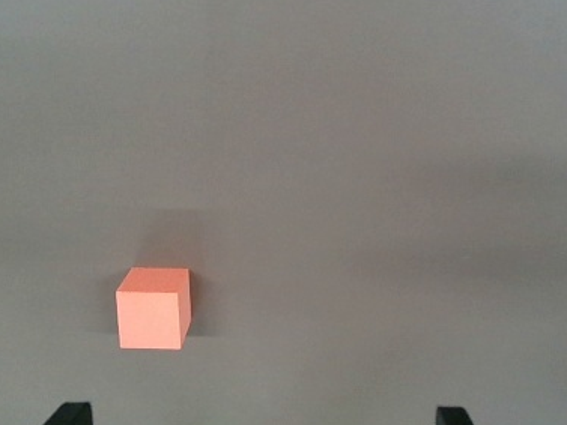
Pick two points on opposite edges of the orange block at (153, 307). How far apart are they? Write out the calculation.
Physical span ≈ 7.9 cm
Endpoints: (153, 269), (153, 347)
Apparent span = 347 - 269 = 78 px
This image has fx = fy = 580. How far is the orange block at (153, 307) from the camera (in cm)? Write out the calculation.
Depth = focal length × physical span / apparent span = 580 × 7.9 / 78 = 58.7 cm
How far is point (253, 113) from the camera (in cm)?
56.5
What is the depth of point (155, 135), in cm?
57.0
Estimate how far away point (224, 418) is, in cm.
67.9
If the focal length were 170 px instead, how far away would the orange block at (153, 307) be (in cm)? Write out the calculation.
Depth = focal length × physical span / apparent span = 170 × 7.9 / 78 = 17.2 cm
